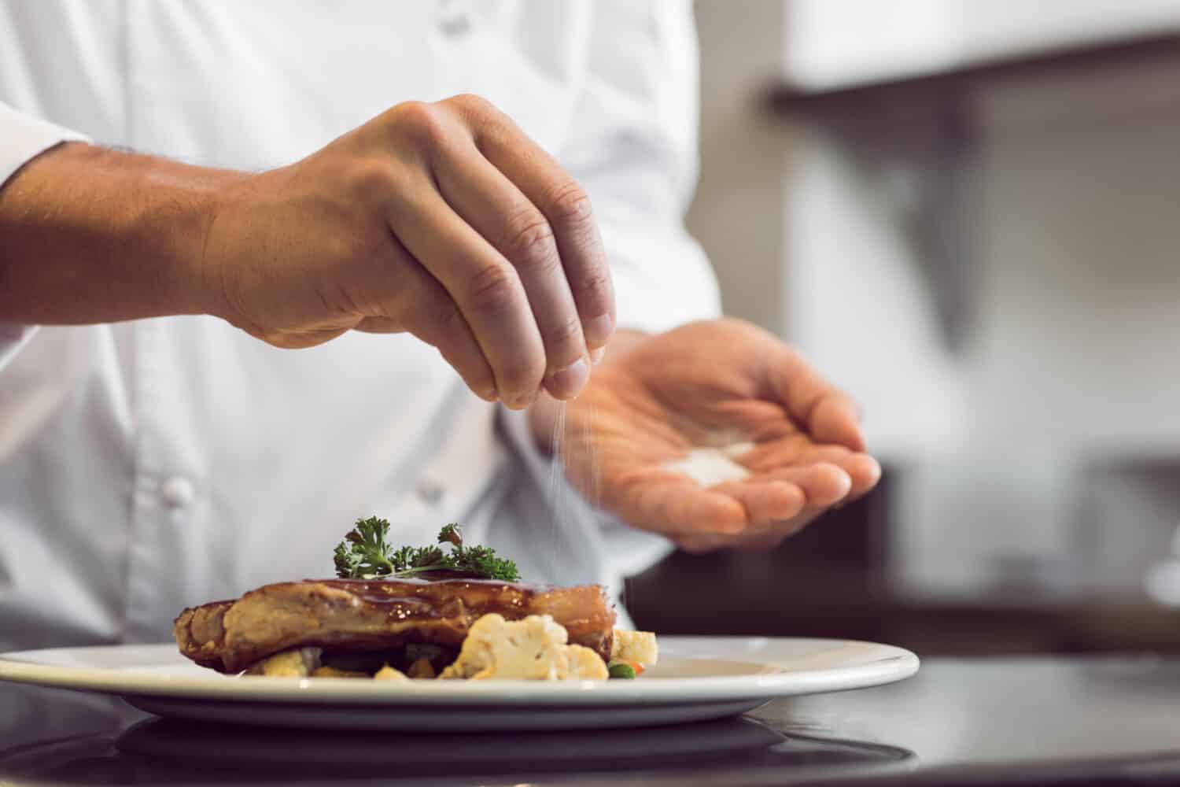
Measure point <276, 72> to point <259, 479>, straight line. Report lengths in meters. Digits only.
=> 0.194
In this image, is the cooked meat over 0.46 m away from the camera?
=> Yes
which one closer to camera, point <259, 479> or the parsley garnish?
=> parsley garnish
